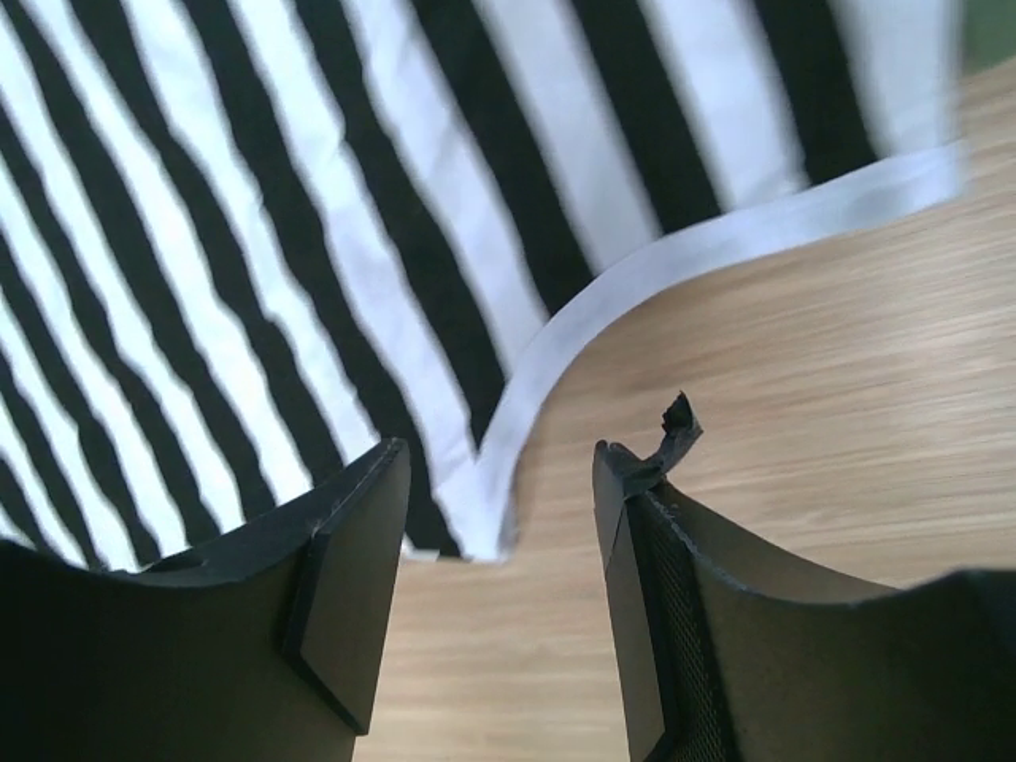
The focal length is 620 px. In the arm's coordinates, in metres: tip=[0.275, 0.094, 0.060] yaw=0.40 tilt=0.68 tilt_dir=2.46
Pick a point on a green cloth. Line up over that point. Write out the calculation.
Green cloth: at (989, 35)
Where the gripper would land: (556, 399)
Gap right in the picture ≈ 0.095 m
Gap up in the picture ≈ 0.094 m
Picture right, in the arm's axes = (cos(yaw), sin(yaw)) = (cos(0.40), sin(0.40)) = (0.921, 0.389)
Picture up, in the arm's axes = (-sin(yaw), cos(yaw)) = (-0.389, 0.921)
Move = gap right × picture right + gap up × picture up = 0.095 × (0.921, 0.389) + 0.094 × (-0.389, 0.921) = (0.051, 0.124) m
Goal = tip + move = (0.275, 0.094) + (0.051, 0.124) = (0.326, 0.218) m
Length of the move = √(0.051² + 0.124²) = 0.134 m
Lined up already (within 0.02 m)? 0.134 ≥ 0.02, so no
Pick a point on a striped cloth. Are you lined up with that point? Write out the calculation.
Striped cloth: at (308, 229)
Where the gripper would land: (556, 399)
Gap right in the picture ≈ -0.083 m
Gap up in the picture ≈ 0.049 m
Picture right, in the arm's axes = (cos(yaw), sin(yaw)) = (cos(0.40), sin(0.40)) = (0.921, 0.389)
Picture up, in the arm's axes = (-sin(yaw), cos(yaw)) = (-0.389, 0.921)
Move = gap right × picture right + gap up × picture up = -0.083 × (0.921, 0.389) + 0.049 × (-0.389, 0.921) = (-0.096, 0.013) m
Goal = tip + move = (0.275, 0.094) + (-0.096, 0.013) = (0.179, 0.107) m
Length of the move = √((-0.096)² + 0.013²) = 0.097 m
Lined up (within 0.02 m)? 0.097 ≥ 0.02, so no
